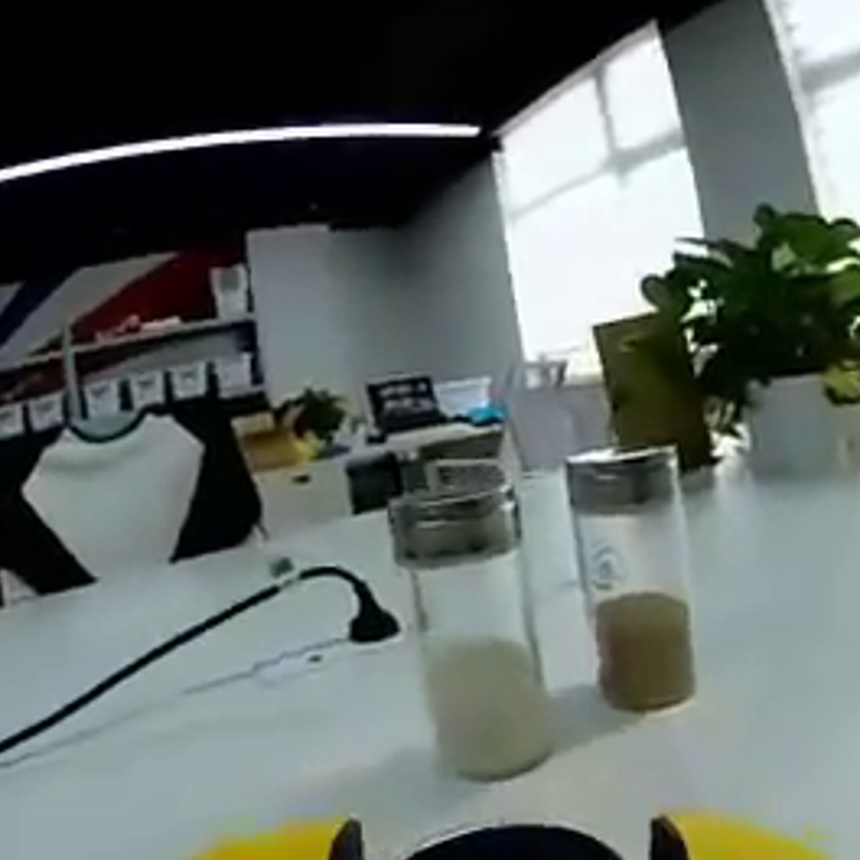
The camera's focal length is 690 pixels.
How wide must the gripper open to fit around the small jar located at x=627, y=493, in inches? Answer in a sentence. Side to side, the width of the small jar located at x=627, y=493 is about 1.9 inches.
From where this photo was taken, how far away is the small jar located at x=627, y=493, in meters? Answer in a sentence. Relative to the camera, the small jar located at x=627, y=493 sits at a depth of 0.304 meters.
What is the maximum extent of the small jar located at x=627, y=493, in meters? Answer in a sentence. Physically, the small jar located at x=627, y=493 is about 0.125 meters in length.
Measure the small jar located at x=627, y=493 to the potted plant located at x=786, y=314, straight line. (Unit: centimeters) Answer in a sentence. The segment joining the small jar located at x=627, y=493 and the potted plant located at x=786, y=314 has a length of 63.3 centimeters.
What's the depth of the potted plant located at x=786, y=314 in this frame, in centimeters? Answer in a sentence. From the viewpoint of this photo, the potted plant located at x=786, y=314 is 80.1 centimeters away.
